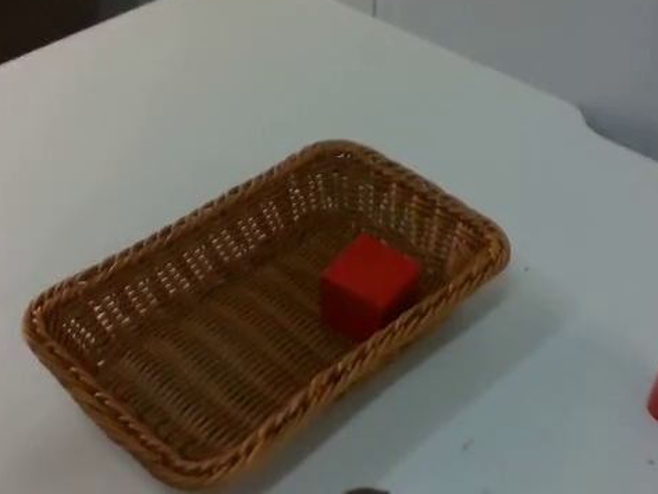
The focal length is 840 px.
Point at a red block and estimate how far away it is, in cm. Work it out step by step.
Location: (370, 285)
Edge pixels: (331, 324), (401, 254)
Span in the image = √((401 - 331)² + (324 - 254)²) = 99 px
Actual span ≈ 7.0 cm
Distance from the camera = focal length · actual span / span in the image = 840 · 7.0 / 99 = 59.4 cm
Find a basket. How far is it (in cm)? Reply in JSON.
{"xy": [191, 343], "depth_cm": 59.3}
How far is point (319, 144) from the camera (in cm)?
66.7
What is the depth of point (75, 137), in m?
0.797
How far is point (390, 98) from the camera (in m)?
0.838
